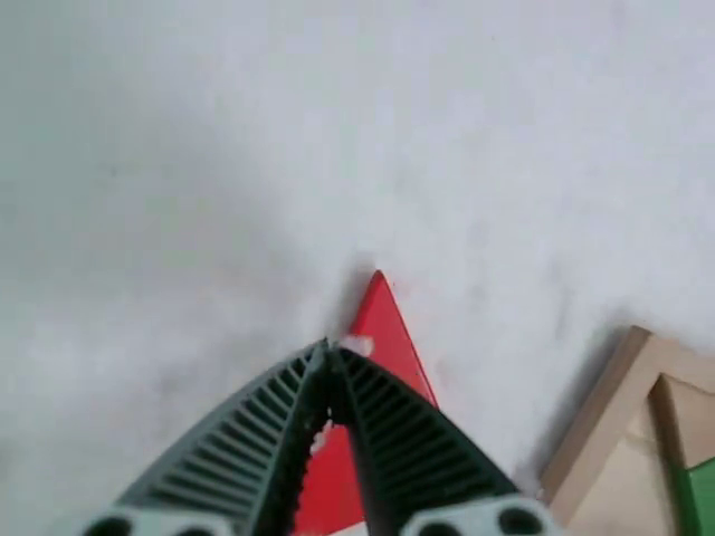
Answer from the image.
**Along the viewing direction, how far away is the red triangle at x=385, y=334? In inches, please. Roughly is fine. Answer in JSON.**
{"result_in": 5}

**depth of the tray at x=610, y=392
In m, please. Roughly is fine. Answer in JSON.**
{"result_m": 0.15}

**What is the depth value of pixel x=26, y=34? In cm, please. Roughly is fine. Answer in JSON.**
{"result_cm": 12}

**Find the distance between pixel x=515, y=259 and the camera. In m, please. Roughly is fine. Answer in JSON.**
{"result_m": 0.14}

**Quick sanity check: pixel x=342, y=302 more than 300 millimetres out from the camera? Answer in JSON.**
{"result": false}

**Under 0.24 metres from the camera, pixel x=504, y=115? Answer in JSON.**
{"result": true}

